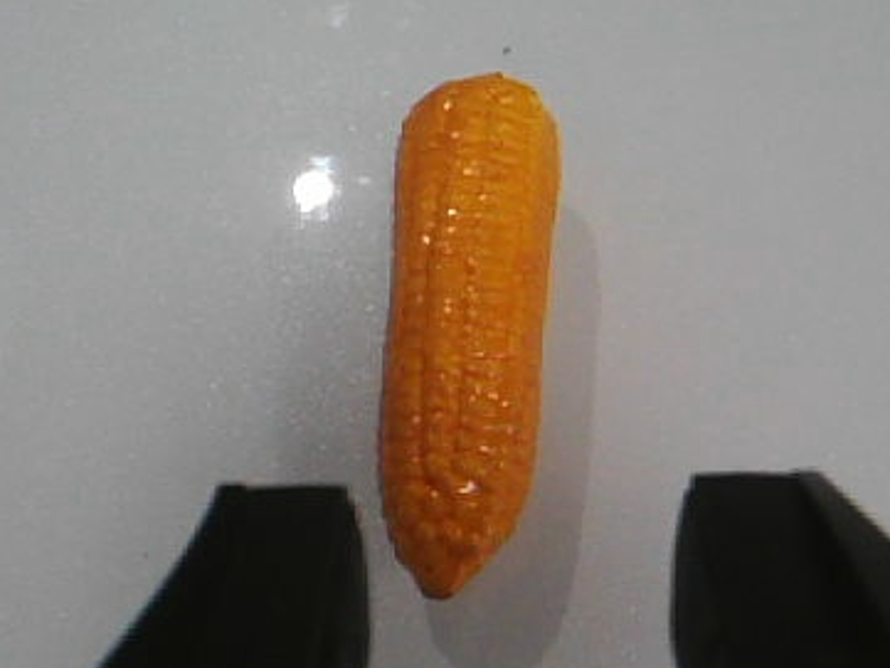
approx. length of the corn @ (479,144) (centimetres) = 13.5
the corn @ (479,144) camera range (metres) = 0.311
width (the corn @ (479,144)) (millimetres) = 37
